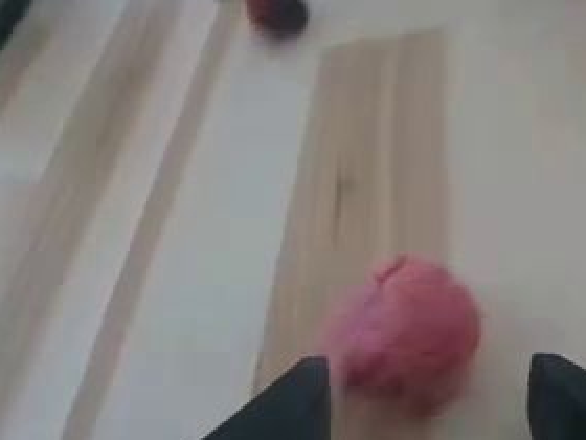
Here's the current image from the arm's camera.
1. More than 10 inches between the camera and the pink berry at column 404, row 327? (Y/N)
N.
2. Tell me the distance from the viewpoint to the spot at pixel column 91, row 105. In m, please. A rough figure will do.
Approx. 0.23 metres.
